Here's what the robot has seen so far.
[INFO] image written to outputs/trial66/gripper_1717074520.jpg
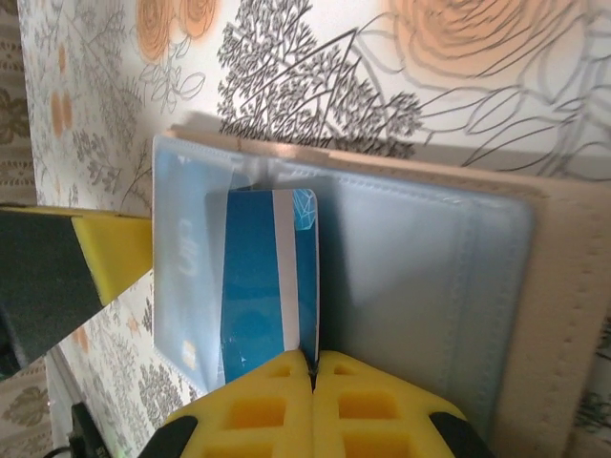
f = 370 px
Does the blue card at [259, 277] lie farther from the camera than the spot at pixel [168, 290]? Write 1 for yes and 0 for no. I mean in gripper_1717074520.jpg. 0
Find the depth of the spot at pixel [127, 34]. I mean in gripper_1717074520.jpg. That's 18.7 cm.
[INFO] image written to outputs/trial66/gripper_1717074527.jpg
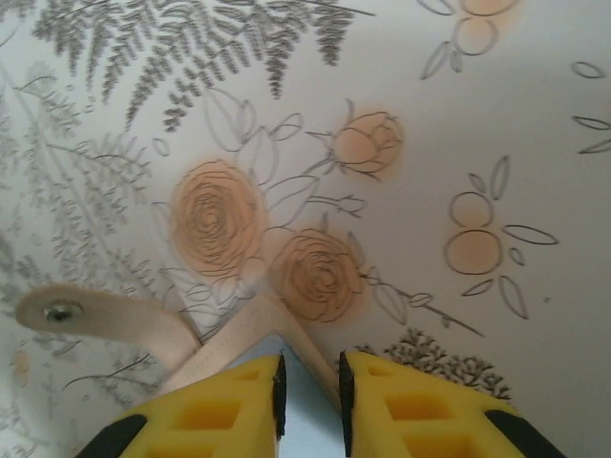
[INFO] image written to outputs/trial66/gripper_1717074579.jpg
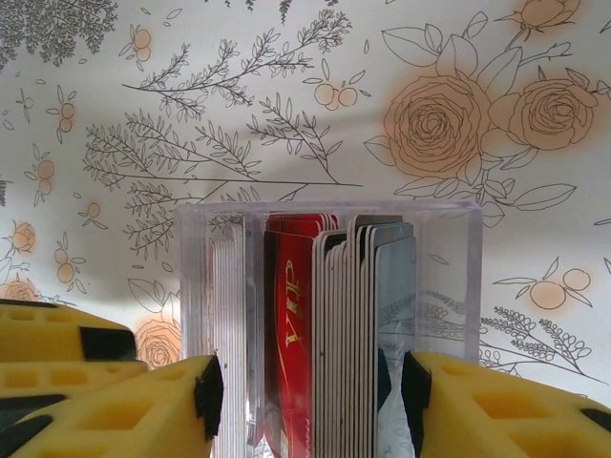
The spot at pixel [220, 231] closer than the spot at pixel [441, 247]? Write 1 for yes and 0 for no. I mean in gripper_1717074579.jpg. 1
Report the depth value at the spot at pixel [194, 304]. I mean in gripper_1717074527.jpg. Estimated at 13.0 cm.
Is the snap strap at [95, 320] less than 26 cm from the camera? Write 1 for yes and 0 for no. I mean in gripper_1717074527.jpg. 1
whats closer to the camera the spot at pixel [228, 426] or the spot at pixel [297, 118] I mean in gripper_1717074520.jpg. It's the spot at pixel [228, 426].
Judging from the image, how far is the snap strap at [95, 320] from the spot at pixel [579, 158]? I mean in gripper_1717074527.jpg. Roughly 15.8 cm in a straight line.
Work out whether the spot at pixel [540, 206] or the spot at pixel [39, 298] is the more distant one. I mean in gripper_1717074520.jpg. The farther one is the spot at pixel [39, 298].
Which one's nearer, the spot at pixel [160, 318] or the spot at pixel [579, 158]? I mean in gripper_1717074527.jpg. The spot at pixel [579, 158] is the nearer one.
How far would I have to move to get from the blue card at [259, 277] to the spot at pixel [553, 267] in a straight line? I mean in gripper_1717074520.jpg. Straight line: 6.8 cm.
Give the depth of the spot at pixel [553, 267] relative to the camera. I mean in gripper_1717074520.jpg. It's roughly 6.3 cm from the lens.
